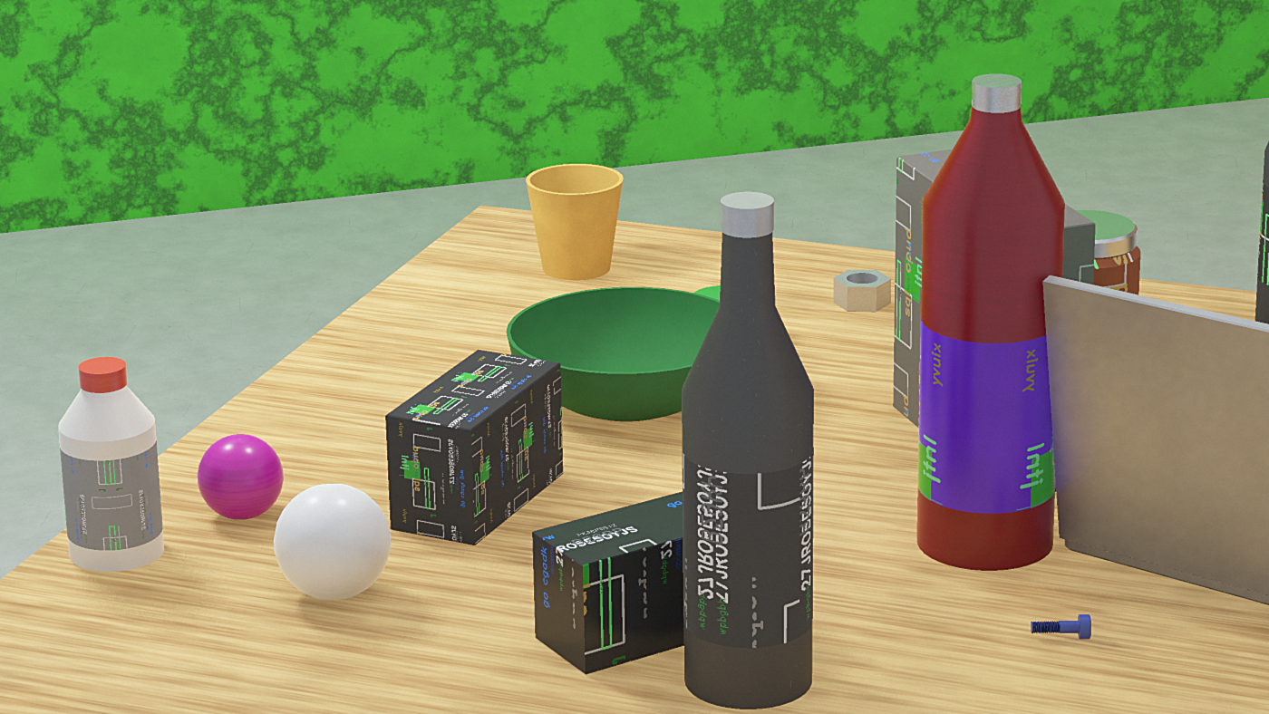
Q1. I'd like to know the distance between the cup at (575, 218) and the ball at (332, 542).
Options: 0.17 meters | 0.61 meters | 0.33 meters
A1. 0.61 meters

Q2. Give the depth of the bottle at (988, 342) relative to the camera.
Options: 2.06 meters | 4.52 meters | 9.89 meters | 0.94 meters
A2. 2.06 meters

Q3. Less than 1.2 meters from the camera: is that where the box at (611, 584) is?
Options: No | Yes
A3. No

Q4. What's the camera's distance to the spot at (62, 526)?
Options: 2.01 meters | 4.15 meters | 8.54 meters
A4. 4.15 meters

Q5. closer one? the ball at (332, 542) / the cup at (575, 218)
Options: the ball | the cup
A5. the ball

